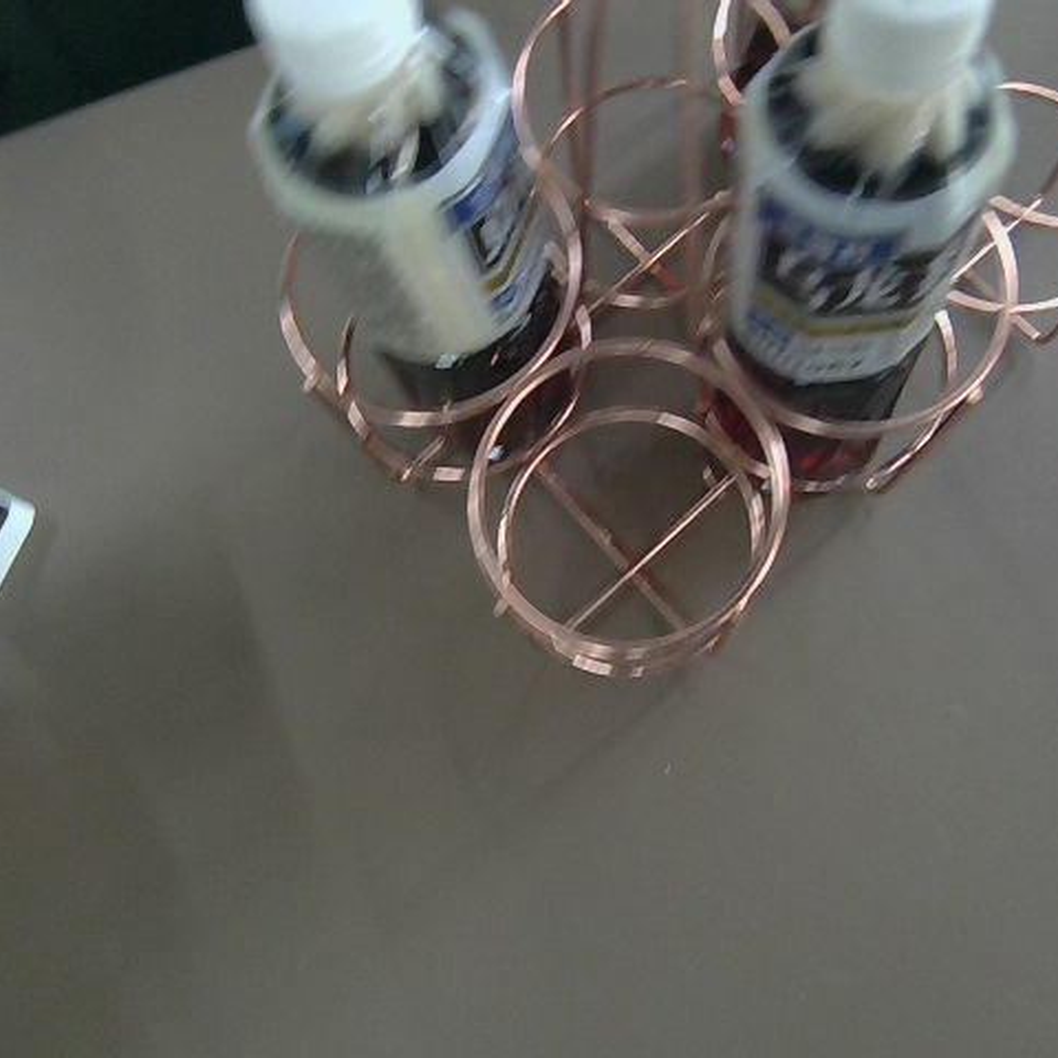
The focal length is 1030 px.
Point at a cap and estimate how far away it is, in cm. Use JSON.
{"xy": [898, 45], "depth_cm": 20.7}
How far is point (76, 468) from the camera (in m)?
0.389
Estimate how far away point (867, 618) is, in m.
0.381
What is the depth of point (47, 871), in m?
0.365
